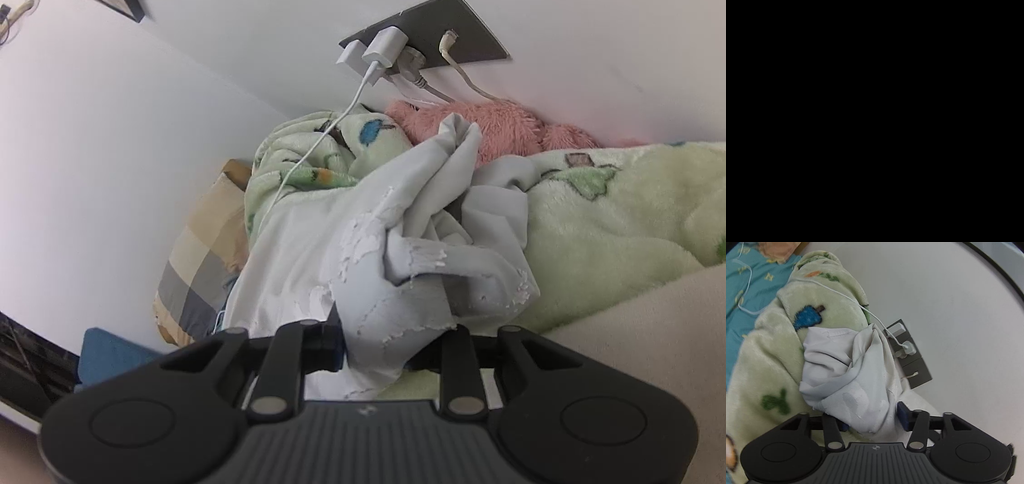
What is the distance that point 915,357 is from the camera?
423mm

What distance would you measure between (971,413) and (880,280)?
60.9cm

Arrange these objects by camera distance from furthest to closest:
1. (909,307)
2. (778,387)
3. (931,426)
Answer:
(909,307) → (778,387) → (931,426)

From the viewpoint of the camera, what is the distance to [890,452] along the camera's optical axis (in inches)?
2.21

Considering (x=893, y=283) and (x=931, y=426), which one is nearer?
(x=931, y=426)

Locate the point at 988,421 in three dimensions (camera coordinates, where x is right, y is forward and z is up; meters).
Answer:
(0.340, 0.299, -0.150)

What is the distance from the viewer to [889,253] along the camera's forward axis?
1.601ft

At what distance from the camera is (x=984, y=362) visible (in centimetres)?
31.8

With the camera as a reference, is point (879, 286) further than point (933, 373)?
Yes

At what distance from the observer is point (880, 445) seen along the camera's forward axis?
0.203 feet

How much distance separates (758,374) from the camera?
0.340ft

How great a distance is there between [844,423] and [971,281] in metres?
0.552

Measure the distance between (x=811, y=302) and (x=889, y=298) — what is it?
40.0 cm

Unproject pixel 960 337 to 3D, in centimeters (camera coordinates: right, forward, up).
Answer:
(25.5, 35.8, 10.4)

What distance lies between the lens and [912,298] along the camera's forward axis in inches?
17.21

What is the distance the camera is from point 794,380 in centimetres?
13.2

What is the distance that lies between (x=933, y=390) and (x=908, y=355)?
0.440ft

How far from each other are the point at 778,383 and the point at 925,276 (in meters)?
0.551

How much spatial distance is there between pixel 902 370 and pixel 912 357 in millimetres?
54

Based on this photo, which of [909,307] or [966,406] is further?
[909,307]

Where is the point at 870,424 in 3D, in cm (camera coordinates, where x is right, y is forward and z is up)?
(-0.5, 10.2, -4.1)

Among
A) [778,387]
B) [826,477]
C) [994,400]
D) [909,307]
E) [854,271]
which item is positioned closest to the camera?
[826,477]

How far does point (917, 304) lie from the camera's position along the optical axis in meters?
0.428
